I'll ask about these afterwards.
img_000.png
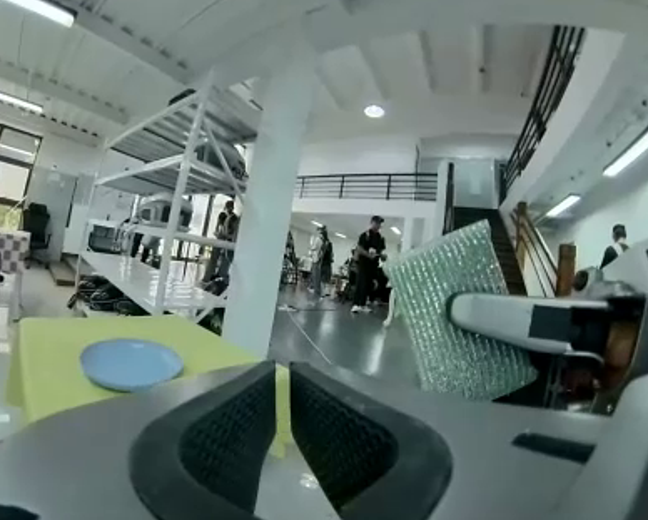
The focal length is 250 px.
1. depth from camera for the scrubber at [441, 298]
about 0.18 m
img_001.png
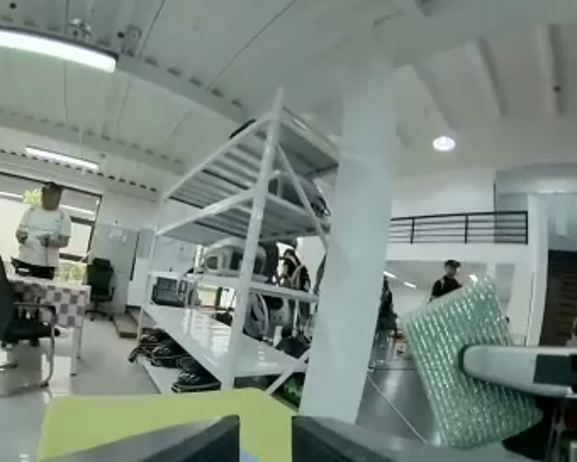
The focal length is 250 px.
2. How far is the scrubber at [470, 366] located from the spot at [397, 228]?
about 8.05 m
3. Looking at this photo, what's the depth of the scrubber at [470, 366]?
about 0.15 m
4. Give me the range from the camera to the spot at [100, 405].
about 0.41 m
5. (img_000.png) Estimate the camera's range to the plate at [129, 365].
about 0.50 m
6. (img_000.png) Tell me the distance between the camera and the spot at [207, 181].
about 1.64 m
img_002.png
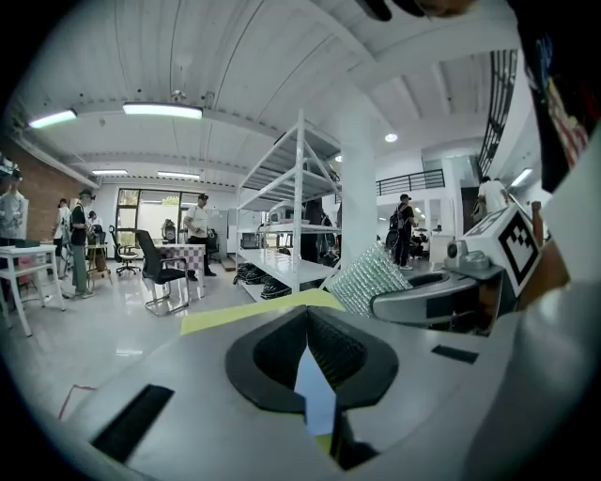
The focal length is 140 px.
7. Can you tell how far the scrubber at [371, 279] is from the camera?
about 0.13 m
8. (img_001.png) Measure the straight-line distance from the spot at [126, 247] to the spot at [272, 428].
about 5.34 m
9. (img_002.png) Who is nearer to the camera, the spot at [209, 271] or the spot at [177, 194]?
the spot at [209, 271]
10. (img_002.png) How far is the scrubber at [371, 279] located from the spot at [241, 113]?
about 2.83 m
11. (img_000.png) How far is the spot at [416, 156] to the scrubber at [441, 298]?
about 8.47 m
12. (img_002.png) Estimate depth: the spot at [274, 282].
about 1.71 m
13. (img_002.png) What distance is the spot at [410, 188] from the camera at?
about 5.49 m
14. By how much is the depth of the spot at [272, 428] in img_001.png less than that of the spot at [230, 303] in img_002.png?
1.25 m
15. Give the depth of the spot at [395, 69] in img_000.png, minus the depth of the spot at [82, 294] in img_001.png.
3.52 m
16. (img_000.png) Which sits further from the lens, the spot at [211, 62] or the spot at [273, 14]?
the spot at [211, 62]
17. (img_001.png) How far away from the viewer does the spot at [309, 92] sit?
about 2.45 m
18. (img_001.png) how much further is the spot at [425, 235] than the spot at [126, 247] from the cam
about 2.25 m
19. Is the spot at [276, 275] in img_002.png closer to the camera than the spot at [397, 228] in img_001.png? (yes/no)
yes
